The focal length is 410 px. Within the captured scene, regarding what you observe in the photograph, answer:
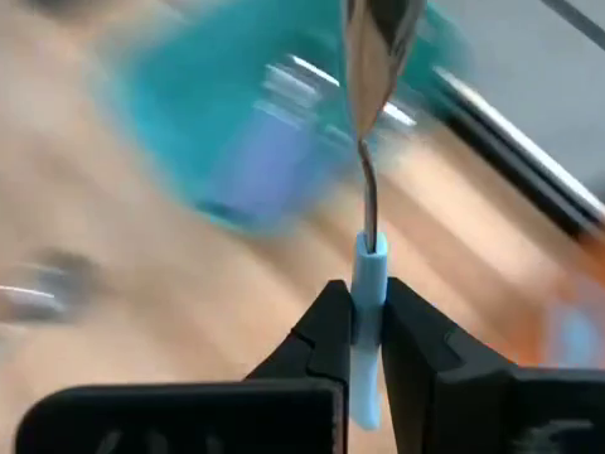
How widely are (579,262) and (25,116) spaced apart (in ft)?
1.46

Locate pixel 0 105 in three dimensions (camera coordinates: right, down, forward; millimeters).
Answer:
(-240, -97, 336)

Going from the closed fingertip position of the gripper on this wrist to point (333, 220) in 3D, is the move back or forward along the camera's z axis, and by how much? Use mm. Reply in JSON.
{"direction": "forward", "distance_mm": 199}

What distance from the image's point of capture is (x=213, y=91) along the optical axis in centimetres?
31.1

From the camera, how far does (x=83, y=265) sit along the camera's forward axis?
0.30 m

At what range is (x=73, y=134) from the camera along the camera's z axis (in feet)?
1.08

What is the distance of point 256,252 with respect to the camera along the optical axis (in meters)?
0.30

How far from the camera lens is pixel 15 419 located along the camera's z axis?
265mm

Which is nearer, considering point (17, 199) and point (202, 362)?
point (202, 362)

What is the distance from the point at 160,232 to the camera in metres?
0.30

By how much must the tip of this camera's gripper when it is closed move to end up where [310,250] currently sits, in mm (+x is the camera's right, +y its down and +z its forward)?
(-10, -2, 192)

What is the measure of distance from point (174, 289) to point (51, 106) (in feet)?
0.60

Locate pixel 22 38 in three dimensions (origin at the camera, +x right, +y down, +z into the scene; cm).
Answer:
(-23.6, -15.9, 35.5)

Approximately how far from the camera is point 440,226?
306 millimetres

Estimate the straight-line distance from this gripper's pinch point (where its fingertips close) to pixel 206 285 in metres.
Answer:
0.20

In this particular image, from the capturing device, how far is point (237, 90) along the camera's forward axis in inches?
12.90

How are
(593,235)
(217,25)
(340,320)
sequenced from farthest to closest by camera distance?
(593,235), (217,25), (340,320)

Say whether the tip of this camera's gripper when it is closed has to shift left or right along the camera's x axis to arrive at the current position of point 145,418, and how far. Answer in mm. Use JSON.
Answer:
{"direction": "left", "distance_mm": 30}

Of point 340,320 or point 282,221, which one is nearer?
point 340,320

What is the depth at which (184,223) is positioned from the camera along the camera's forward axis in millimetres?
306

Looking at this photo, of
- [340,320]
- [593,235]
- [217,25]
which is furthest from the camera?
[593,235]

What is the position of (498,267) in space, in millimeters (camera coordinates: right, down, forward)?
(146, 31, 296)

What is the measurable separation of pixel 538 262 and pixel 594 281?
4.2 centimetres

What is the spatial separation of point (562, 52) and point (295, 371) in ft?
4.75

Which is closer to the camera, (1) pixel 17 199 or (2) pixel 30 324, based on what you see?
(2) pixel 30 324

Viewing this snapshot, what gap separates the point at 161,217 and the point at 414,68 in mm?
221

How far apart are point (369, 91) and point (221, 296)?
23.2 cm
